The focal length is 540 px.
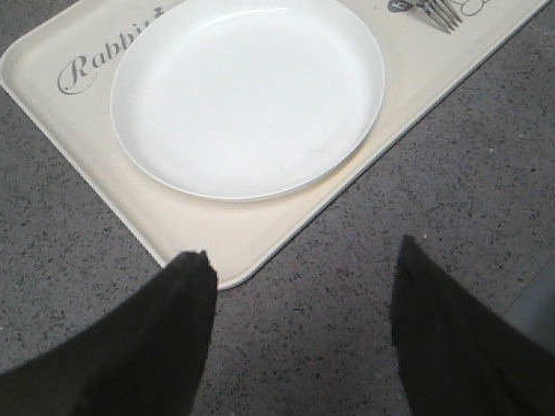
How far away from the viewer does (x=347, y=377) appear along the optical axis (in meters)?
0.281

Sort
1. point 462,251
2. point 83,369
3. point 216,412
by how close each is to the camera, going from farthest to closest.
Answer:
point 462,251 > point 216,412 > point 83,369

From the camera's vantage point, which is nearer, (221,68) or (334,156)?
(334,156)

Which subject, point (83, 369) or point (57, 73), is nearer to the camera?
point (83, 369)

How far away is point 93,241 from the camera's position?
1.110 feet

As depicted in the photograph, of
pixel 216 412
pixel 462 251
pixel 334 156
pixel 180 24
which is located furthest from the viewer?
pixel 180 24

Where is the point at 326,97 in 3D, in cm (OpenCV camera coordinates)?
(3.3, -7.5, 36.0)

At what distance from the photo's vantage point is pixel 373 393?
27.6 centimetres

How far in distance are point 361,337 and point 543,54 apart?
234 millimetres

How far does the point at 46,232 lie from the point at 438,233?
23.9 cm

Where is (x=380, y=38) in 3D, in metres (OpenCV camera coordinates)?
(0.075, -0.124, 0.384)

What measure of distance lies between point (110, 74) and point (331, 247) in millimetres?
215

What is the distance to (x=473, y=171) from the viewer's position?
32.5cm

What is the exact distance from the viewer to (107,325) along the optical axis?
8.7 cm

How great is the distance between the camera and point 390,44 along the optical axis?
380mm

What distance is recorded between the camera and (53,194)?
0.358 metres

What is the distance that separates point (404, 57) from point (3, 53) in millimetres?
310

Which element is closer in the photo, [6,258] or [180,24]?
[6,258]

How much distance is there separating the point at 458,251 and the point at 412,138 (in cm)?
8.1

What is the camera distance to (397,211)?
320 mm

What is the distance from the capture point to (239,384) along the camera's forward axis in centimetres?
28.7

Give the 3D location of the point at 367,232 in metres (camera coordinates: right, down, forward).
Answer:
(0.053, 0.015, 0.317)

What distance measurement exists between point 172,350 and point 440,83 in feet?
1.020
